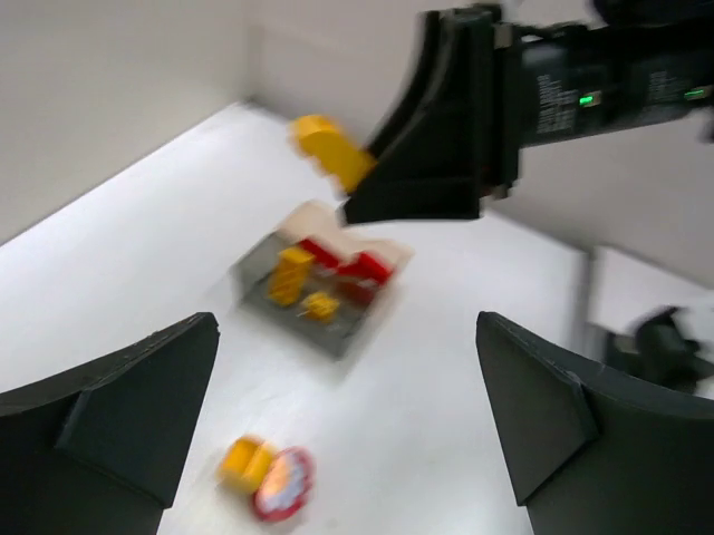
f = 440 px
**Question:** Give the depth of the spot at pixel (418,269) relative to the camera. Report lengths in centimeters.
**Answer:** 64.6

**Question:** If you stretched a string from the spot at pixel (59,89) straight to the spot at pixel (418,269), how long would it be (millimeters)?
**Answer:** 512

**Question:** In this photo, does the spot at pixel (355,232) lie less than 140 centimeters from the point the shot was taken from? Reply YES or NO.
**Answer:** YES.

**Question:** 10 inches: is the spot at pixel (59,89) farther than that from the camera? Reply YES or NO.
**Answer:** YES.

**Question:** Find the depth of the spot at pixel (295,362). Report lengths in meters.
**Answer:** 0.511

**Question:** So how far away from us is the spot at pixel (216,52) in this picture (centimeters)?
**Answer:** 73.5

